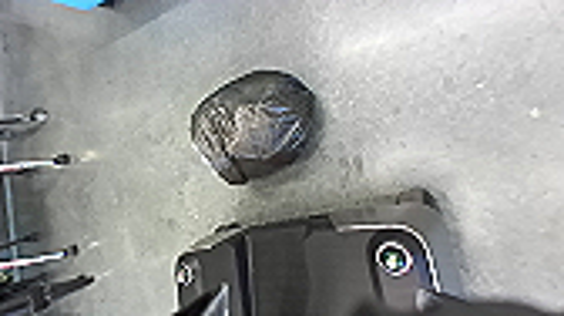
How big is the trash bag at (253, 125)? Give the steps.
Physical span ~ 31.4 cm
Opposite edges: (205, 155), (309, 93)
Apparent span = sqrt((309 - 205)**2 + (155 - 93)**2) = 121 px
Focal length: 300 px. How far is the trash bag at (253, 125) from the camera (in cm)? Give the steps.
Distance = focal length * physical span / apparent span = 300 * 31.4 / 121 = 77.9 cm
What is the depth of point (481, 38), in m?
0.673
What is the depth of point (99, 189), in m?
1.524
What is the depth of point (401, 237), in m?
0.504
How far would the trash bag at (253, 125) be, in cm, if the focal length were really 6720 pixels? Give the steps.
Distance = focal length * physical span / apparent span = 6720 * 31.4 / 121 = 1743.9 cm
